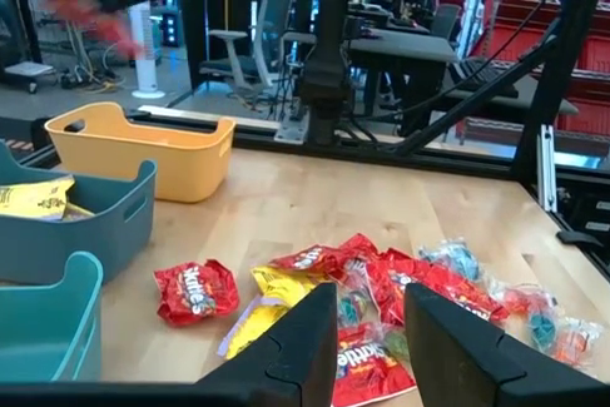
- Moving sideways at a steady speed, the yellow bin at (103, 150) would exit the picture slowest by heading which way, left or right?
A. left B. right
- B. right
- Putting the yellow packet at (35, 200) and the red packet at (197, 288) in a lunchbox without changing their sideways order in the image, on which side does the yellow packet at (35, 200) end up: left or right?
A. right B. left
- B. left
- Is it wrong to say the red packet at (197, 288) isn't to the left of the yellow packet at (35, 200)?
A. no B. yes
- A. no
